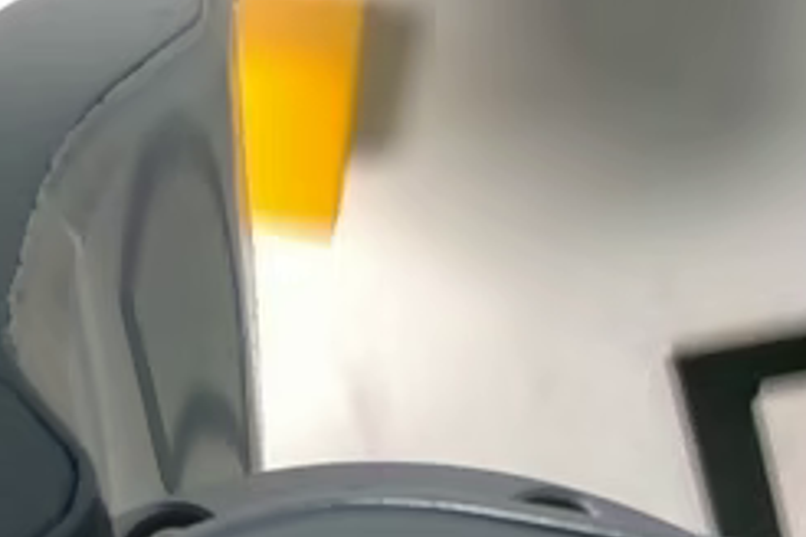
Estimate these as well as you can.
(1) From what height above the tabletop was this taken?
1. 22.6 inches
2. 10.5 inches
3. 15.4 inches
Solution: 2. 10.5 inches
